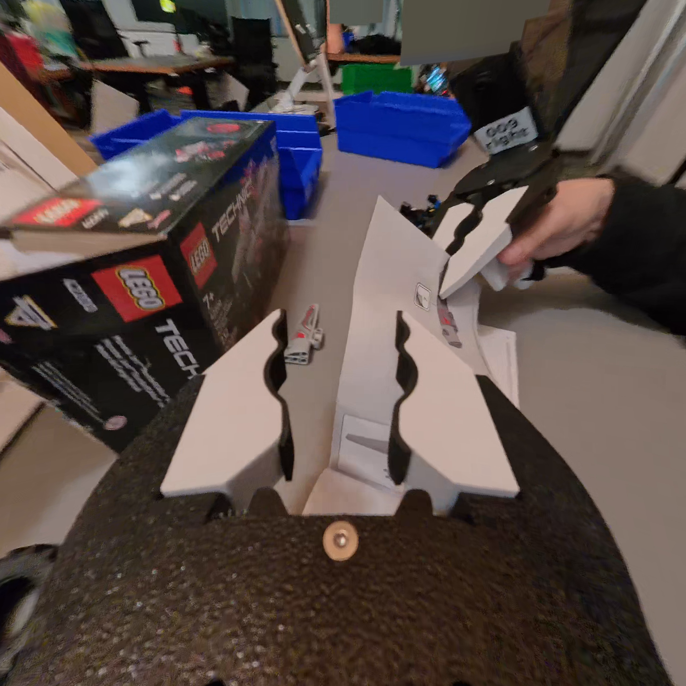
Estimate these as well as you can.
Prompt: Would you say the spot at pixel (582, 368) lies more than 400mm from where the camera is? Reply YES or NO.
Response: NO.

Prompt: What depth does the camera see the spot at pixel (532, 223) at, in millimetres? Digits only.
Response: 223

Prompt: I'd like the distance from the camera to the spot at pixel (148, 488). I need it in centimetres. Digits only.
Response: 6.2

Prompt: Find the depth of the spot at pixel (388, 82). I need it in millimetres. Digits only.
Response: 1251

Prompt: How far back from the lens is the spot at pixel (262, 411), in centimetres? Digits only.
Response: 8.0

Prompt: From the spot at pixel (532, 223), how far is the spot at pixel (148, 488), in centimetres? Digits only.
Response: 27.7

